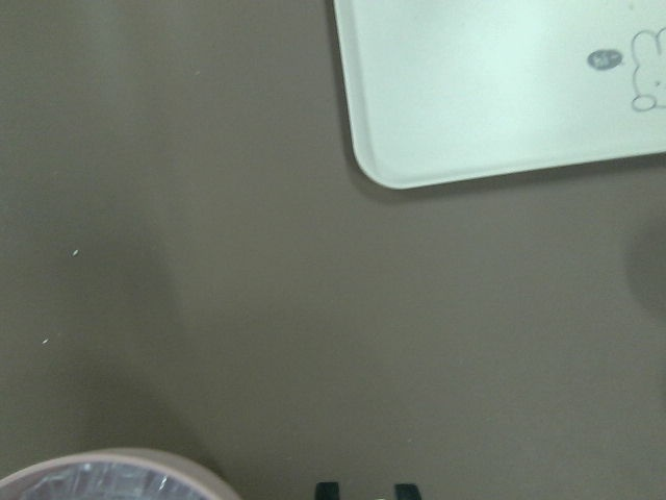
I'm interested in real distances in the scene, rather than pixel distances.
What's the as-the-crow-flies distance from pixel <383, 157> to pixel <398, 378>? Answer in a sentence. As the crow flies, pixel <383, 157> to pixel <398, 378> is 162 millimetres.
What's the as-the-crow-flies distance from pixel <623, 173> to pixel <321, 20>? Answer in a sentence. As the crow flies, pixel <623, 173> to pixel <321, 20> is 258 millimetres.
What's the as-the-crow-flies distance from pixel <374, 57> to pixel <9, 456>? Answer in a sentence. As the crow flies, pixel <374, 57> to pixel <9, 456> is 387 millimetres.
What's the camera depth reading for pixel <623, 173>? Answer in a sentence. Along the camera's viewing axis, pixel <623, 173> is 366 millimetres out.
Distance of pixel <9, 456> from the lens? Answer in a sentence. From the lens, pixel <9, 456> is about 333 millimetres away.
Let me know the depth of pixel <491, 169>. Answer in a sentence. Judging by eye, pixel <491, 169> is 359 millimetres from the camera.
